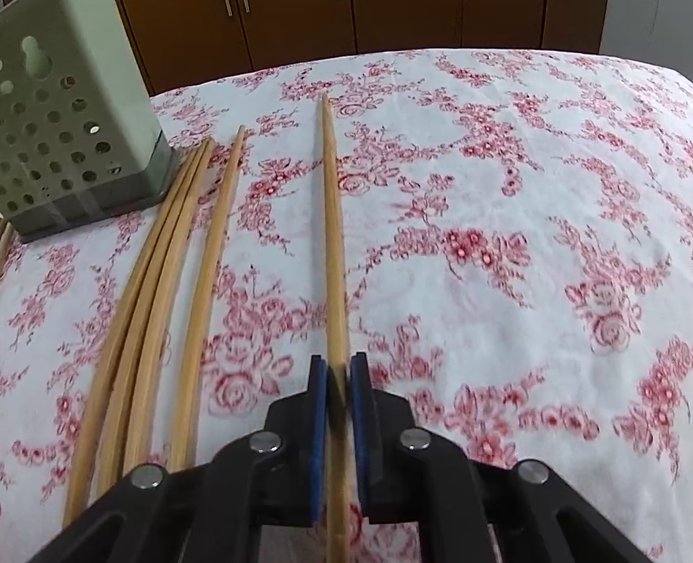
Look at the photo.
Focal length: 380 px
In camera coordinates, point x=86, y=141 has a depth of 159 mm.
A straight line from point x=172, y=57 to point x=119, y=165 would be 1246 mm long.
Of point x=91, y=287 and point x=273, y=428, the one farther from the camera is point x=91, y=287.
